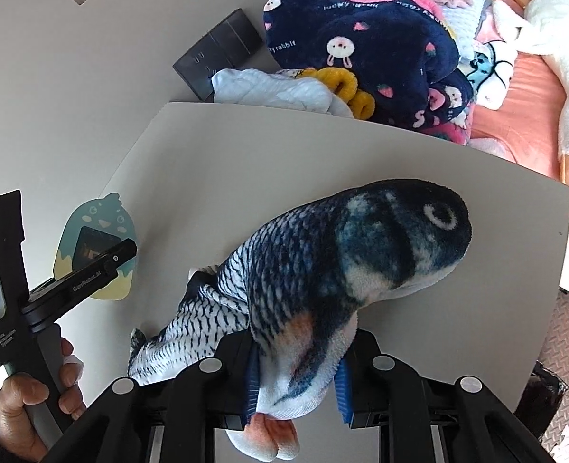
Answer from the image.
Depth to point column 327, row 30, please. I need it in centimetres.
About 34.1 centimetres.
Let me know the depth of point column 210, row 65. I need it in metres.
About 0.413 metres.
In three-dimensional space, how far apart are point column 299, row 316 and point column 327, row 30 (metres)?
About 0.408 metres.
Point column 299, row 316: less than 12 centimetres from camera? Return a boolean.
True
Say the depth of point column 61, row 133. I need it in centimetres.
About 29.0 centimetres.
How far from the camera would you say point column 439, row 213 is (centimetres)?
About 8.9 centimetres.
